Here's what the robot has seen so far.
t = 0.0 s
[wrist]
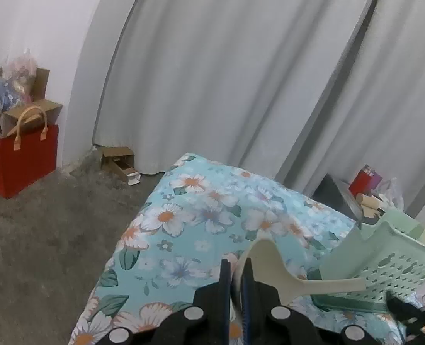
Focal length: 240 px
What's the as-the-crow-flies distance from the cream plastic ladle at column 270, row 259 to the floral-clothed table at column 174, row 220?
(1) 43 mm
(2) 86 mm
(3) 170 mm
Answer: 3
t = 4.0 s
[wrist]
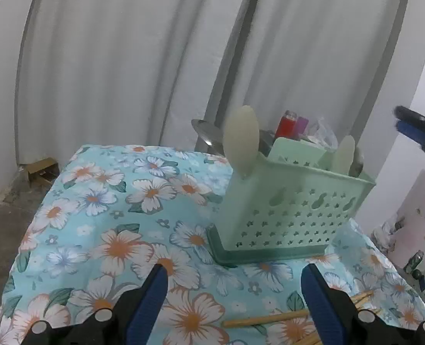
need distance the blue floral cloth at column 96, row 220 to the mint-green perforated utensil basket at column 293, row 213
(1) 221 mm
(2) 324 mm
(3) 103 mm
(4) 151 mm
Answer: 1
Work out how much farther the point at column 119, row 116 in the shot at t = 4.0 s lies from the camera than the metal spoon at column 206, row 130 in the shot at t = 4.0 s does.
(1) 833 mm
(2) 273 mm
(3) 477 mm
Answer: 1
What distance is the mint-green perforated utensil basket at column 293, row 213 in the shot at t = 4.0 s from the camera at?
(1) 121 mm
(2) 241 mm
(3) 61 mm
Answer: 2
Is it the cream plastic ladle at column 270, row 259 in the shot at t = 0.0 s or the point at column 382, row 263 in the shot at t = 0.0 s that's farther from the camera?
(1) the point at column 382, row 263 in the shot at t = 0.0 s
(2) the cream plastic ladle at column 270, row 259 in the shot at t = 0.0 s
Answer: 1
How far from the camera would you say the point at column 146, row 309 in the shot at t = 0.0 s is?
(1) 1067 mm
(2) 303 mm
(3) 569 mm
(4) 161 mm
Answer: 4
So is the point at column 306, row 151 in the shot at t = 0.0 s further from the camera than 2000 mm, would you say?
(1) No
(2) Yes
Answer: 1
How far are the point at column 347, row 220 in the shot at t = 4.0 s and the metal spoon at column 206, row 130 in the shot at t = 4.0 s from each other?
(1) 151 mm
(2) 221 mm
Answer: 2
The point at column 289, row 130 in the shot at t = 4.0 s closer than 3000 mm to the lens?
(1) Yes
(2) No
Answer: 1
